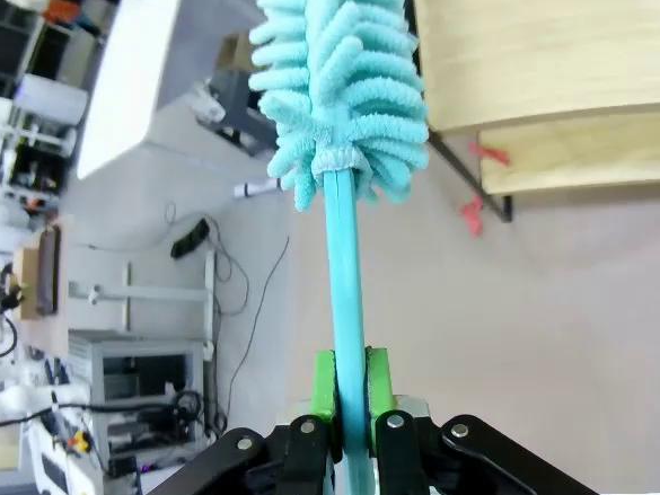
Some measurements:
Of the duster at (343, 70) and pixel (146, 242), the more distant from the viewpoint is pixel (146, 242).
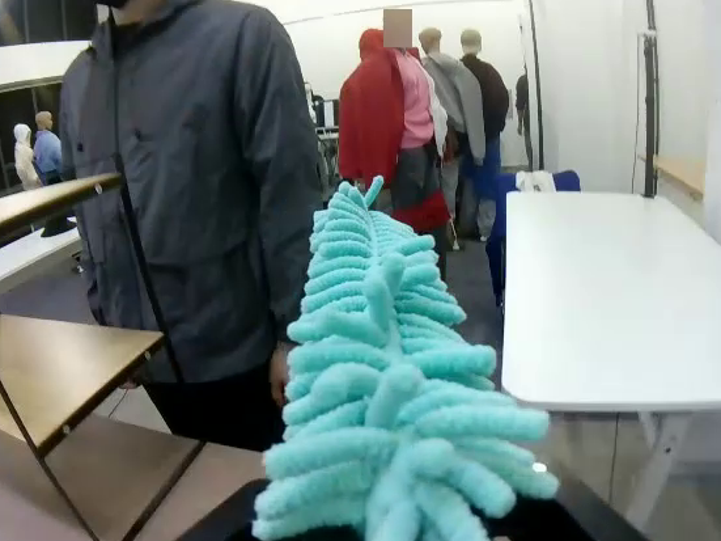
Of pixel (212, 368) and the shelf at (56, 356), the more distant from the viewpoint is pixel (212, 368).
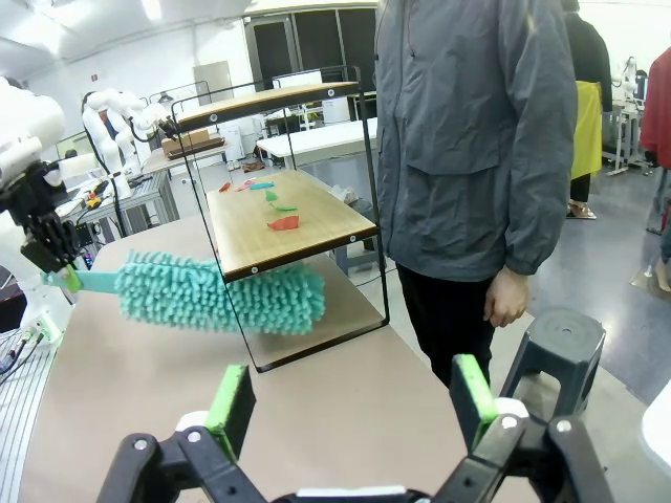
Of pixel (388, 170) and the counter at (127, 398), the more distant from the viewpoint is pixel (388, 170).
